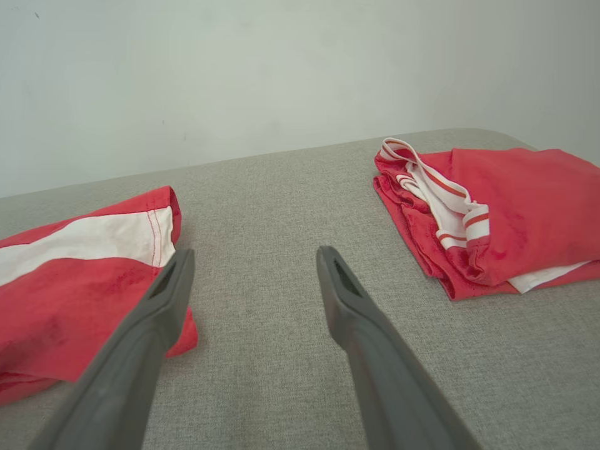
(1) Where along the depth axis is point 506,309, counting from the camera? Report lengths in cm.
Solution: 19.8 cm.
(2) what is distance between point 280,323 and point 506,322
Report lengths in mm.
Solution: 137 mm.
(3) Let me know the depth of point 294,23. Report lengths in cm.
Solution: 52.9 cm.
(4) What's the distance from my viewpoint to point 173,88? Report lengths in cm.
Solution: 55.5 cm.
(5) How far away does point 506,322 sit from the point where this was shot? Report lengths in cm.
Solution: 19.1 cm.
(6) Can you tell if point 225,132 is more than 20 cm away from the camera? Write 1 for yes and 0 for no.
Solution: 1
